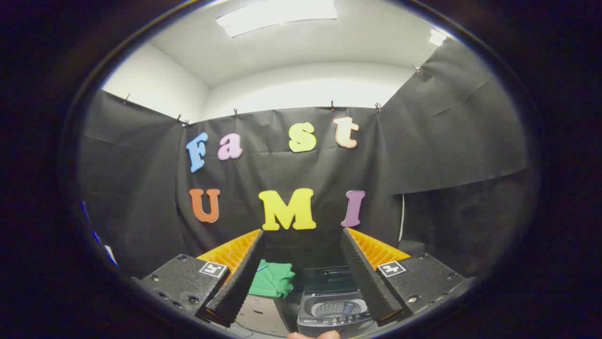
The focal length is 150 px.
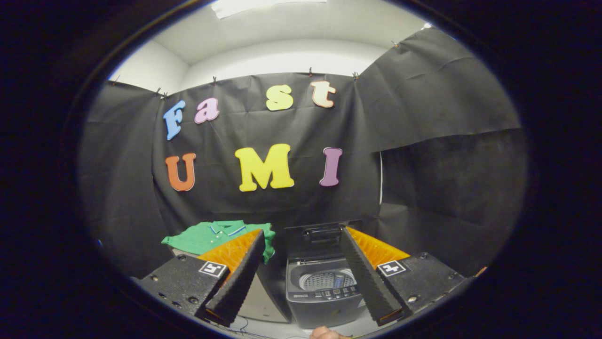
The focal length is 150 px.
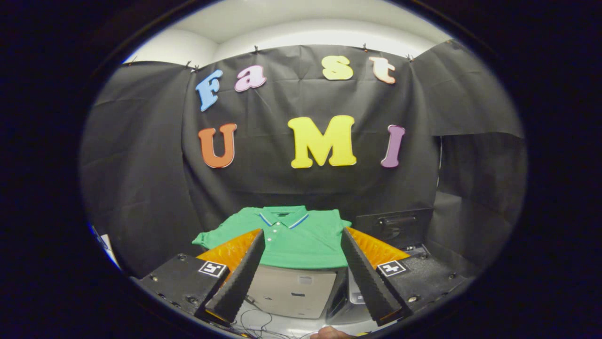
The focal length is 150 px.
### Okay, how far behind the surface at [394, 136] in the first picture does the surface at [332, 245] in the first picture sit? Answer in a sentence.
I'd say 15.1 centimeters.

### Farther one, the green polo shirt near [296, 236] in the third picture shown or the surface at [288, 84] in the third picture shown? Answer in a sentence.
The surface at [288, 84] in the third picture shown sits farther back.

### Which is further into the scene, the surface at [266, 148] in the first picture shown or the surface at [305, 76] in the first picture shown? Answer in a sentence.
I'd go with the surface at [305, 76] in the first picture shown.

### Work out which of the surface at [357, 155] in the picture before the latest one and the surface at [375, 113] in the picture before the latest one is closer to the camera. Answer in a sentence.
The nearer one is the surface at [375, 113] in the picture before the latest one.

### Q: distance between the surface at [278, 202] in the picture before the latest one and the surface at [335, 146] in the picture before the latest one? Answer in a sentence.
They're about 59.8 centimeters apart.

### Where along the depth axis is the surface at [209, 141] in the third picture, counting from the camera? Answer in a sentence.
I'd say 87.0 centimeters.

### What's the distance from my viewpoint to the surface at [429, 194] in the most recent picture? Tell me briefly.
Depth: 78.1 centimeters.

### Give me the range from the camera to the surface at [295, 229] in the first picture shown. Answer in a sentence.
The surface at [295, 229] in the first picture shown sits about 96.9 centimeters away.

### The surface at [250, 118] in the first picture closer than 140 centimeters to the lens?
Yes

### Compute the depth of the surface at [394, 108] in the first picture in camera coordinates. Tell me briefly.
Maybe 76.7 centimeters.

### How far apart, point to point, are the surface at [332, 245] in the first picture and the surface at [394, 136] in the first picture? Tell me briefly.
Estimated: 96.2 centimeters.

